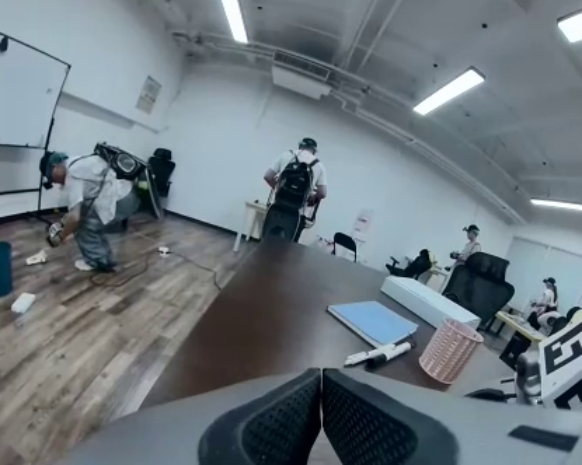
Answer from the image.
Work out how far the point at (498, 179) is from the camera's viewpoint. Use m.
3.426 m from the camera.
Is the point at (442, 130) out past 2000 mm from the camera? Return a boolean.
true
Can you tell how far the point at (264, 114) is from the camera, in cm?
The point at (264, 114) sits about 373.7 cm away.
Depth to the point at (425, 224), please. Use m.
3.812 m from the camera.
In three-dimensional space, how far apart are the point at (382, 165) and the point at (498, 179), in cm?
284.1 cm or so.
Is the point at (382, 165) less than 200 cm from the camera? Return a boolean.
false
